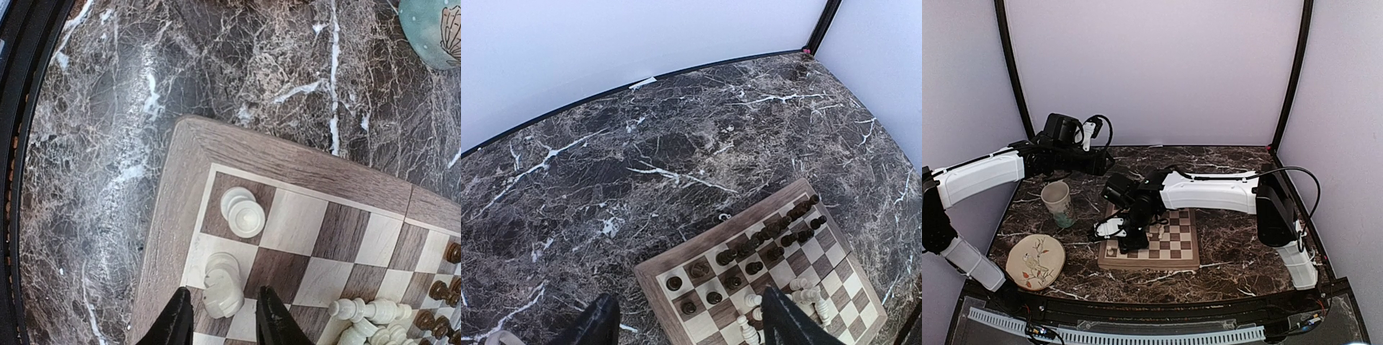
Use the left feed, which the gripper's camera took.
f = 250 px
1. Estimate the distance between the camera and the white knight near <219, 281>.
Approx. 9.3 centimetres.
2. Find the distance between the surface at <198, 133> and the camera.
Approx. 11.4 centimetres.
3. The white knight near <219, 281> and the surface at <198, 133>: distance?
Approx. 6.6 centimetres.
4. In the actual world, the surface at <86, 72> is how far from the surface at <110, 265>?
Approx. 12.4 centimetres.
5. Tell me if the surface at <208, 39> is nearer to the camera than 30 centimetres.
Yep.
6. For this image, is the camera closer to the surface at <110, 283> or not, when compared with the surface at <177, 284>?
Nope.
